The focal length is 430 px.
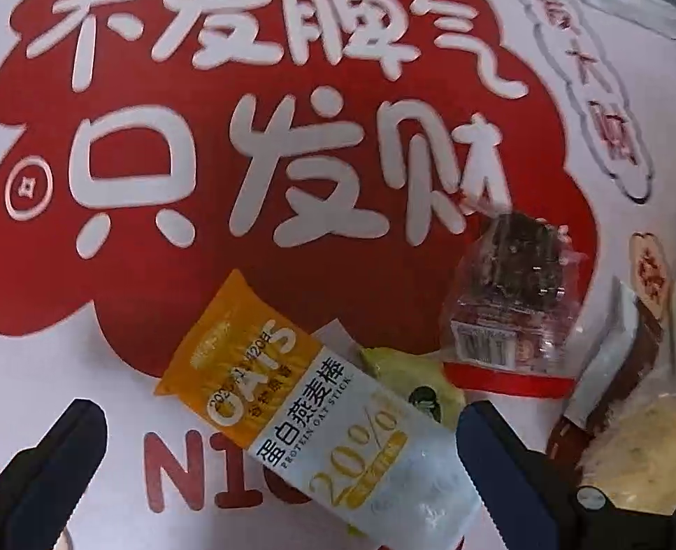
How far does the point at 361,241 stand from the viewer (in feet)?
0.593

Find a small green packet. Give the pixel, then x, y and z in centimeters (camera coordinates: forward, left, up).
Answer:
(413,384), at (15.4, -2.8, -4.0)

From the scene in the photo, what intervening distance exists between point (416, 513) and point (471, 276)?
98mm

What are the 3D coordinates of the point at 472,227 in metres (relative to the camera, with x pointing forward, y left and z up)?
(0.196, -0.064, 0.022)

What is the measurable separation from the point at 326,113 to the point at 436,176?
0.195 ft

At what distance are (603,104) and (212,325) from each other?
0.983ft

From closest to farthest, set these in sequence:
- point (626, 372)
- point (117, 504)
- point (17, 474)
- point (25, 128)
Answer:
point (17, 474), point (117, 504), point (25, 128), point (626, 372)

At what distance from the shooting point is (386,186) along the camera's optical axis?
0.190 m

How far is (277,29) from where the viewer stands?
0.655ft

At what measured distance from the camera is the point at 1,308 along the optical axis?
137mm

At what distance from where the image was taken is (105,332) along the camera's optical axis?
5.79 inches

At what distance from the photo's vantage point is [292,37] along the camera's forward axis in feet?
0.655

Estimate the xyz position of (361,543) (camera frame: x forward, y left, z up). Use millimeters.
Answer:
(151, -13, -108)

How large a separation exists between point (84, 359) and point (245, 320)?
2.70 inches

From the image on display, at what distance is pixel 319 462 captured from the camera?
12.7cm

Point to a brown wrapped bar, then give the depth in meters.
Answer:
(623, 363), 0.186 meters

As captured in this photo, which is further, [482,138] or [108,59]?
[482,138]

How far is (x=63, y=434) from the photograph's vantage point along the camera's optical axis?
8.0 cm

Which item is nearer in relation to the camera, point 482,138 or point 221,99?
point 221,99
